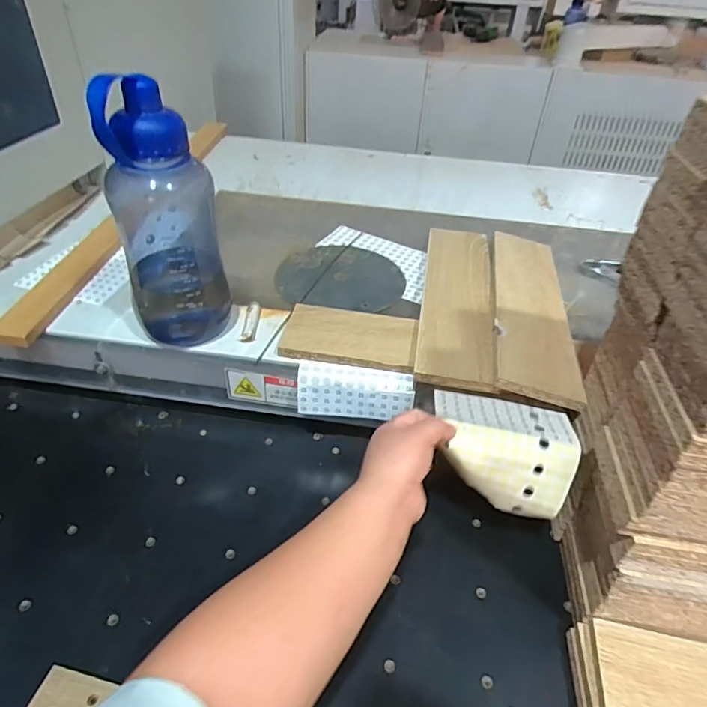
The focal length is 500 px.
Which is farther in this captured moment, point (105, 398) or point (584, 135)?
point (584, 135)

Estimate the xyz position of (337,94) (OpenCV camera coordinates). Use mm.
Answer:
(-72, -1149, 2217)

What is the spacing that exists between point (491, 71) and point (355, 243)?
1727 mm

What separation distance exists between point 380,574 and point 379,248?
0.528m

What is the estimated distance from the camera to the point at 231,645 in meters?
0.292

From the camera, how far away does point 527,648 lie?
0.446 metres

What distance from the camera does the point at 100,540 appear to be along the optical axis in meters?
0.502

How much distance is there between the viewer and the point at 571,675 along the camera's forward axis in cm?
42.9

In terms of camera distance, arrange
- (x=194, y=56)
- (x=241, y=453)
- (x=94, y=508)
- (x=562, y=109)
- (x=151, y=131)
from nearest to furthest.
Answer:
(x=151, y=131) < (x=94, y=508) < (x=241, y=453) < (x=194, y=56) < (x=562, y=109)

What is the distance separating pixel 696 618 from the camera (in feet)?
1.361

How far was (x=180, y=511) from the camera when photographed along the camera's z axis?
538 millimetres

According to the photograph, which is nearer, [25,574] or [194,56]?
[25,574]

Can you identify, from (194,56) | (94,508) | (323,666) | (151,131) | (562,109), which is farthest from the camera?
(562,109)

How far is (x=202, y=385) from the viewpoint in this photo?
0.606 meters

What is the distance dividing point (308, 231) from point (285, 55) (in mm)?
1496

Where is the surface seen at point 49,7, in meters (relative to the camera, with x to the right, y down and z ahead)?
(-0.453, -0.516, 0.744)

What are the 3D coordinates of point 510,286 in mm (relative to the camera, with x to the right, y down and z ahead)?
(205, -88, 652)

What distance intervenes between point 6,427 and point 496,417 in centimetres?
59.0

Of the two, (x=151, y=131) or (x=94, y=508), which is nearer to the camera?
(x=151, y=131)

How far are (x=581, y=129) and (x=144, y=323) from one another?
213.3 centimetres

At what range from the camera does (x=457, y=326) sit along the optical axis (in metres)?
0.589

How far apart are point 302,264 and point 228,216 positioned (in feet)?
0.565

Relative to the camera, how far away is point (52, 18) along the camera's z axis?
75.6cm
